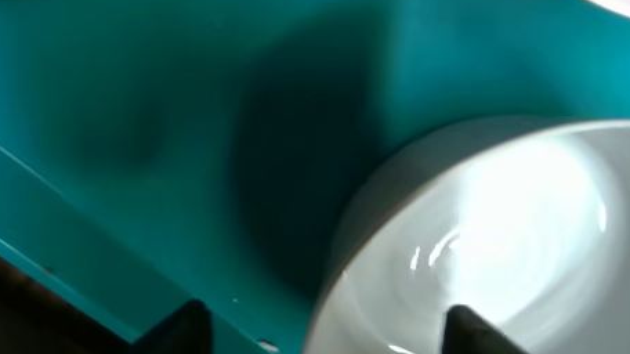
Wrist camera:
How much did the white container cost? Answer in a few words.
Can't tell from the photo.
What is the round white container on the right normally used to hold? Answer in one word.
Food
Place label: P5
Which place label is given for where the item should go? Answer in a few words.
Place P5
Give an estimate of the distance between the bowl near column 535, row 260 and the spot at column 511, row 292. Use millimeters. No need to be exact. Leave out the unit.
14
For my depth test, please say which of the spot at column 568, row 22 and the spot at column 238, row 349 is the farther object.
spot at column 238, row 349
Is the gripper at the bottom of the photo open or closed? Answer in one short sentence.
The gripper is open.
